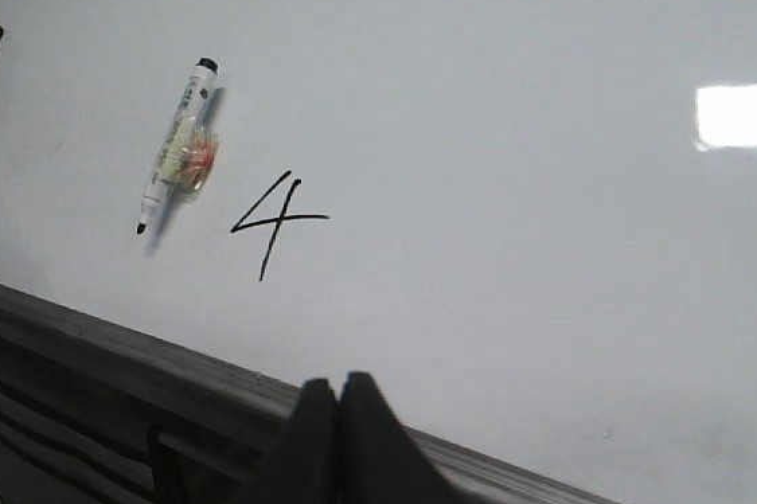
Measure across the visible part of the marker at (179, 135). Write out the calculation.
Real span: about 12.9 cm
Edge pixels: (141, 233), (210, 59)
Apparent span = sqrt((210 - 141)^2 + (233 - 59)^2) = 187 px
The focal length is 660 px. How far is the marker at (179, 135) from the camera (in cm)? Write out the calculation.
Depth = focal length * real span / apparent span = 660 * 12.9 / 187 = 45.5 cm
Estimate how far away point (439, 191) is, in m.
0.35
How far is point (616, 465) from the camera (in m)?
0.26
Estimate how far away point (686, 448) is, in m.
0.25
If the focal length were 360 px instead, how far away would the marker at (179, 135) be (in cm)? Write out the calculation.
Depth = focal length * real span / apparent span = 360 * 12.9 / 187 = 24.8 cm
